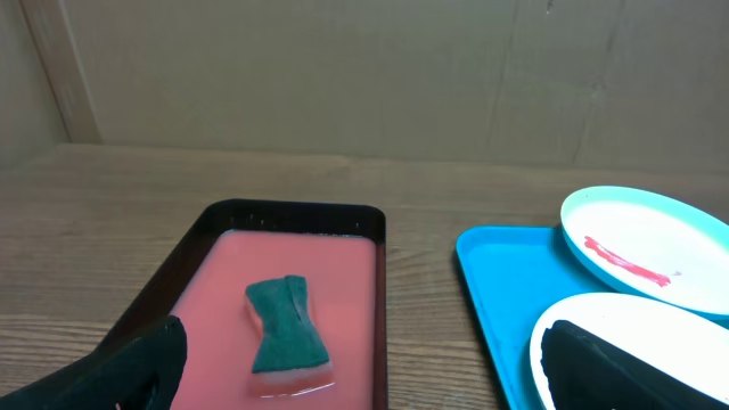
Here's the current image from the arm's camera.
Query: So is the red tray @ (289, 211) left of the fingers, or right of them?
Result: Left
Query: What advance is still needed to bring the fingertips level with the red tray @ (289, 211)?
Result: 28.5 centimeters
